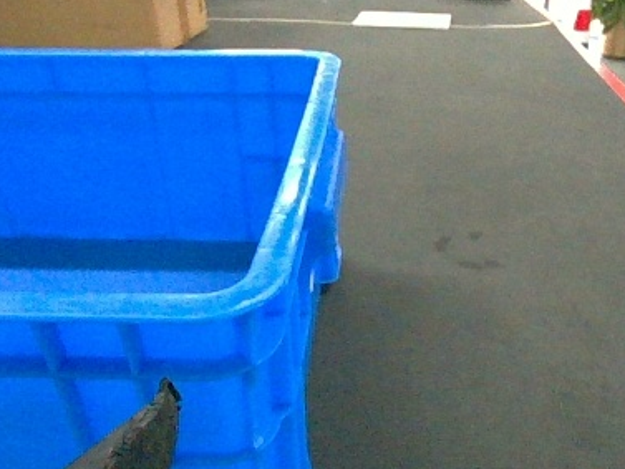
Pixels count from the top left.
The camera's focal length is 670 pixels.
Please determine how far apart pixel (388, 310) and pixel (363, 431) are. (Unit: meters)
It's about 0.132 m.
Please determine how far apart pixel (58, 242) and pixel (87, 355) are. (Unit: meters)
It's about 0.365 m.
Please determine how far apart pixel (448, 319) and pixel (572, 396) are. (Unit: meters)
It's about 0.112 m.
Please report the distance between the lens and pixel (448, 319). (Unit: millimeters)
Roughly 489 mm from the viewpoint.
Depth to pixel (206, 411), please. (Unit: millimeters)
Estimated at 246 mm.
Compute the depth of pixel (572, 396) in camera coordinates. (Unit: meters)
That's 0.407 m.
